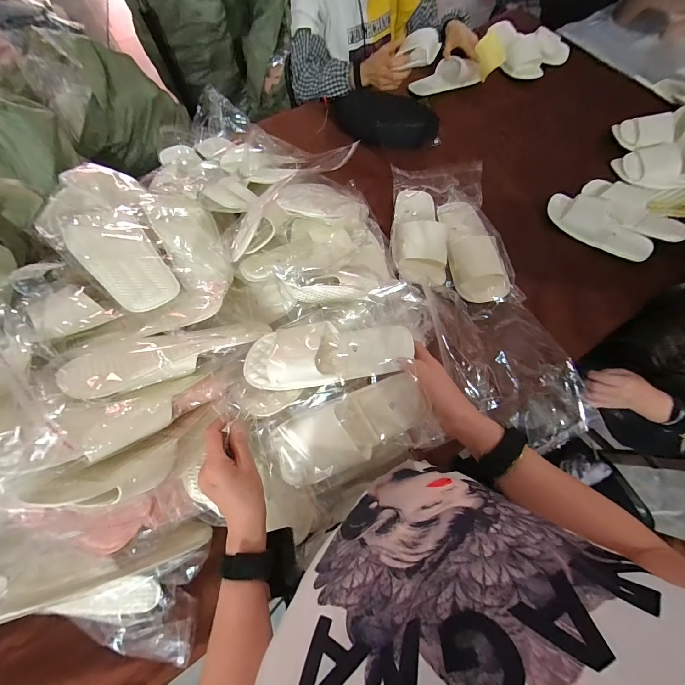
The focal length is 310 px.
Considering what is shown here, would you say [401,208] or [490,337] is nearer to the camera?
[490,337]

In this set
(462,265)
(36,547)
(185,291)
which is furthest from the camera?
(462,265)

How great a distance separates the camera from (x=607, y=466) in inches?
31.97

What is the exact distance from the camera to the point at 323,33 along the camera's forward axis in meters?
0.921

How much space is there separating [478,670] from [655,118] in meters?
1.225

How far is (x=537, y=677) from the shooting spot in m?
0.154

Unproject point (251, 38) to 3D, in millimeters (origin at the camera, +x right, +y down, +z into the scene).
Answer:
(-516, -1721, 1752)

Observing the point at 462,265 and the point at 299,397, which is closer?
the point at 299,397

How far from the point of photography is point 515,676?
0.159 metres

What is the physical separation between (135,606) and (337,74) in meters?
1.220

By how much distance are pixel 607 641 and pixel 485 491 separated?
135 mm

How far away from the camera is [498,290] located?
24.68 inches

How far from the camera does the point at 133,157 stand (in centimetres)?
137.7

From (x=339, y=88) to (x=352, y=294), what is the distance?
0.764 metres

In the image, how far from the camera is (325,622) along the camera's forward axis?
209mm

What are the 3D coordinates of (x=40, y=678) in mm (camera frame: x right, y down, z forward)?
(-447, 497, 457)

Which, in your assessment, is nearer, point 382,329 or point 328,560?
point 328,560

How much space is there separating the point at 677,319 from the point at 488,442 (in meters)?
0.719

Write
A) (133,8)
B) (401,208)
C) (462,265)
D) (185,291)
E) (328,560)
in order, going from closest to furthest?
(328,560) < (185,291) < (462,265) < (401,208) < (133,8)

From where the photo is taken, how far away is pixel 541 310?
669mm

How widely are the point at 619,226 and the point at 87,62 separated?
1876 millimetres

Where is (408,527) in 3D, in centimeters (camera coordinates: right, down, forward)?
(5.6, 15.7, 26.3)

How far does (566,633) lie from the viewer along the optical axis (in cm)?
16.8
